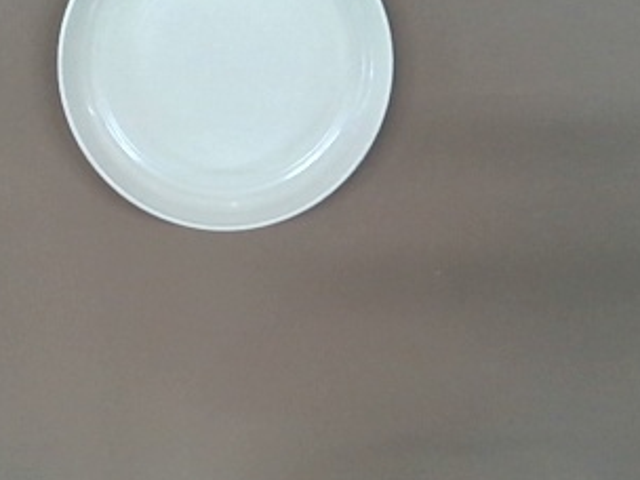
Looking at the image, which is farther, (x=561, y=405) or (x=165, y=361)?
(x=561, y=405)

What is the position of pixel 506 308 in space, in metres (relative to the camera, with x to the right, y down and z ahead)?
(0.126, 0.047, 0.582)

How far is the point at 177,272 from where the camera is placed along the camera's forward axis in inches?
21.50

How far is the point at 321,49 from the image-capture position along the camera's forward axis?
499 mm

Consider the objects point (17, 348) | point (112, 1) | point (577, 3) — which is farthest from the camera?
point (17, 348)

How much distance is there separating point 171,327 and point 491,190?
23.4 centimetres

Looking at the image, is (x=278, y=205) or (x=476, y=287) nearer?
(x=278, y=205)

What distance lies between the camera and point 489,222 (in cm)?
55.8

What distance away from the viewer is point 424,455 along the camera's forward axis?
620 mm

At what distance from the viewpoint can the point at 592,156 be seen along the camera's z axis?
0.549 metres

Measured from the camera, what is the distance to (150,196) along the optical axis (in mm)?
506

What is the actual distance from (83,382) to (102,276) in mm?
84

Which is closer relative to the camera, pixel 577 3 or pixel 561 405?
pixel 577 3

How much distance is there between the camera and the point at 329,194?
538 millimetres

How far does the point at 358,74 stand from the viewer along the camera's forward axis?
499 millimetres

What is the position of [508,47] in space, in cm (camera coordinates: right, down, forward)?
(11.5, -11.9, 51.6)

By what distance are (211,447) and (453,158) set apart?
0.886 feet

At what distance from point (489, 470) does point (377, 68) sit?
0.320 metres

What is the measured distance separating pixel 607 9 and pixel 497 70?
0.073m

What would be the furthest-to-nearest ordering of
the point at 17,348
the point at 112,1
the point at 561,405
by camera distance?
the point at 561,405 > the point at 17,348 > the point at 112,1

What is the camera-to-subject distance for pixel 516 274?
574 mm

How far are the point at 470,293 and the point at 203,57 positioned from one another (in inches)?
9.53

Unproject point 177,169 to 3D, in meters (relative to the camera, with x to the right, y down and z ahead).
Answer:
(-0.091, -0.045, 0.513)
